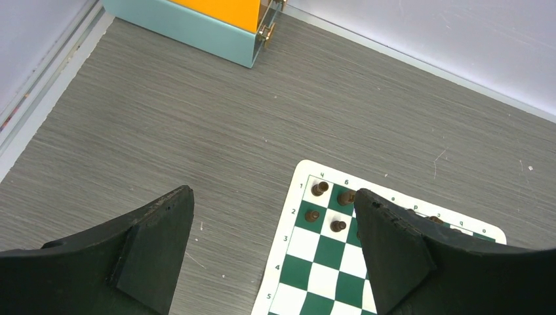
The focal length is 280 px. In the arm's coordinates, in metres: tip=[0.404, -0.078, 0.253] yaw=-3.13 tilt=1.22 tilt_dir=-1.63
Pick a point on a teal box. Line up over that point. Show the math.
Teal box: pixel (158, 16)
Spot straight below the gripper: (242, 232)
Error right in the picture ≈ -0.129 m
Error up in the picture ≈ 0.283 m
Picture right, in the arm's axes = (cos(yaw), sin(yaw)) = (cos(-3.13), sin(-3.13)) = (-1.000, -0.012)
Picture up, in the arm's axes = (-sin(yaw), cos(yaw)) = (0.012, -1.000)
Move = error right · picture right + error up · picture up = -0.129 · (-1.000, -0.012) + 0.283 · (0.012, -1.000) = (0.132, -0.281) m
Target = tip + move = (0.404, -0.078) + (0.132, -0.281) = (0.536, -0.359) m
Distance to move = √(0.132² + (-0.281)²) = 0.310 m
Lined up before moving (within 0.02 m)? 0.310 ≥ 0.02, so no
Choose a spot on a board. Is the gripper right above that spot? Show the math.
Board: pixel (315, 278)
Spot straight below the gripper: (242, 232)
Error right in the picture ≈ 0.095 m
Error up in the picture ≈ -0.057 m
Picture right, in the arm's axes = (cos(yaw), sin(yaw)) = (cos(-3.13), sin(-3.13)) = (-1.000, -0.012)
Picture up, in the arm's axes = (-sin(yaw), cos(yaw)) = (0.012, -1.000)
Move = error right · picture right + error up · picture up = 0.095 · (-1.000, -0.012) + (-0.057) · (0.012, -1.000) = (-0.096, 0.056) m
Target = tip + move = (0.404, -0.078) + (-0.096, 0.056) = (0.308, -0.022) m
Distance to move = √((-0.096)² + 0.056²) = 0.111 m
Lined up (within 0.02 m)? 0.111 ≥ 0.02, so no
